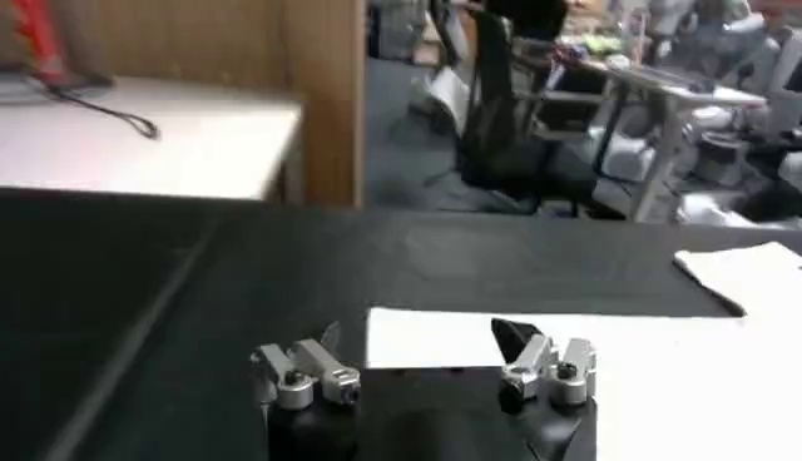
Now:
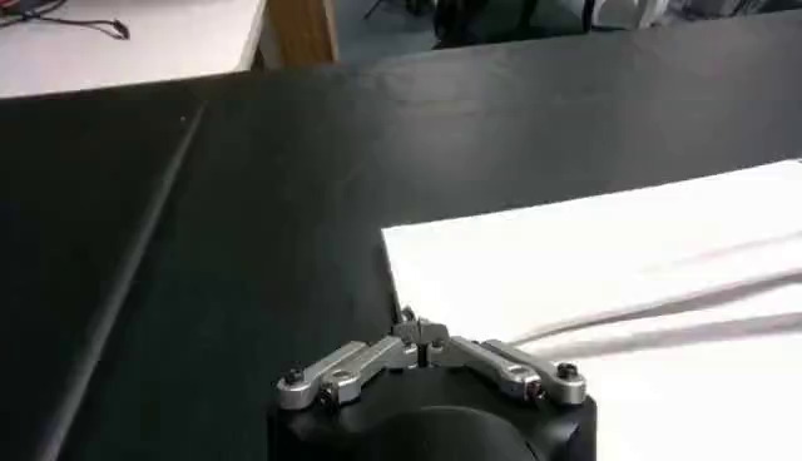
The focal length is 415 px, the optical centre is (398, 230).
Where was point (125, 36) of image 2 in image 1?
[155, 137]
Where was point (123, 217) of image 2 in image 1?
[66, 386]
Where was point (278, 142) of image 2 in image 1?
[276, 305]
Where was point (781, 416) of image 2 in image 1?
out of view
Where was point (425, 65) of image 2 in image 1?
[449, 232]
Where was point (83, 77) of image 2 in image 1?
[96, 175]
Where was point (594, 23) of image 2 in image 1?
[604, 172]
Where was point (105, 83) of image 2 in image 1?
[116, 187]
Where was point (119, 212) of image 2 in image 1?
[64, 377]
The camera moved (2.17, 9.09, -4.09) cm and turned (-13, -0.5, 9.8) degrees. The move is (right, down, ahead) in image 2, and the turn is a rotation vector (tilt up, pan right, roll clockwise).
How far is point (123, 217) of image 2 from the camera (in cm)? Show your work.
In image 1: (66, 386)
Lens distortion: small
With the camera's turn undone = (66, 386) rotated by (13, 0.5, -9.8) degrees = (116, 334)
Parallax in y = 334 − 217 = 117 px
Pixels from centre = 334 − 230 = 104 px
Depth = (focal length × move down − pixels from centre × move ahead) / parallax = (415 × 9.09 − 104 × (-4.09)) / 117 = (3772.35 − (-425.36)) / 117 = 4197.71 / 117 = 35.9 cm
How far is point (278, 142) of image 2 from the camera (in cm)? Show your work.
In image 1: (276, 305)
Lens distortion: small
With the camera's turn undone = (276, 305) rotated by (13, 0.5, -9.8) degrees = (289, 229)
Parallax in y = 229 − 142 = 87 px
Pixels from centre = 229 − 230 = -1 px
Depth = (focal length × move down − pixels from centre × move ahead) / parallax = (415 × 9.09 − (-1) × (-4.09)) / 87 = (3772.35 − 4.09) / 87 = 3768.26 / 87 = 43.3 cm
